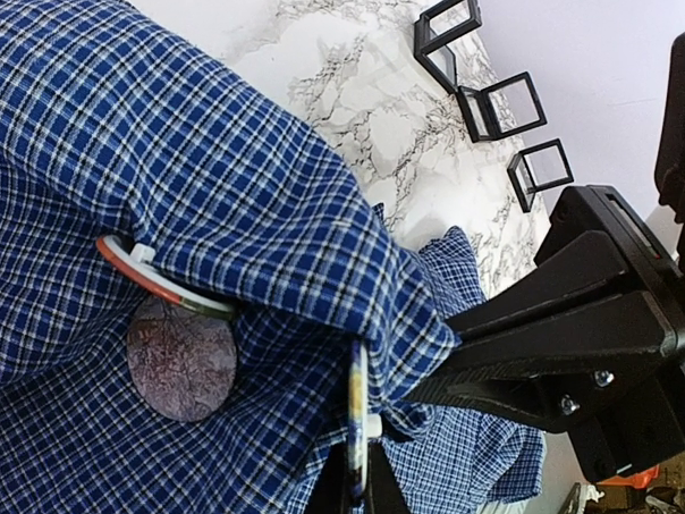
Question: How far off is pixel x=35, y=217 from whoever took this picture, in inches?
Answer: 3.5 inches

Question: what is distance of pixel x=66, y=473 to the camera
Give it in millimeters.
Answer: 88 millimeters

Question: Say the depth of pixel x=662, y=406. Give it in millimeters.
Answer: 85 millimeters

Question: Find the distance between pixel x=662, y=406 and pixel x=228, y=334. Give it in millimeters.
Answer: 138 millimeters

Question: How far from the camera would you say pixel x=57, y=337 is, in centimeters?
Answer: 9.0 centimeters

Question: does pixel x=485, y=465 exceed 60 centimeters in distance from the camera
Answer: no

